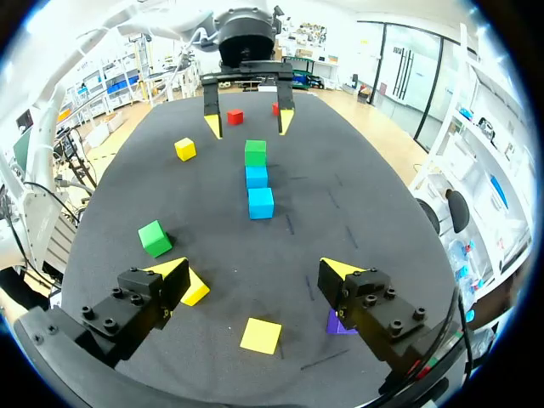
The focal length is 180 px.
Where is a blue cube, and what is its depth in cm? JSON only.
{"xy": [261, 200], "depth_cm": 22.5}
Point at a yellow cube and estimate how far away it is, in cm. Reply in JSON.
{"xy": [261, 335], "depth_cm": 12.0}
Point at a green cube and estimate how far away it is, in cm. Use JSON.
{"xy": [155, 242], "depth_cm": 18.0}
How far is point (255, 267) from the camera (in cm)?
19.6
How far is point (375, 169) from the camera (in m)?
0.331
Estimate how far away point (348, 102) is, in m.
3.192
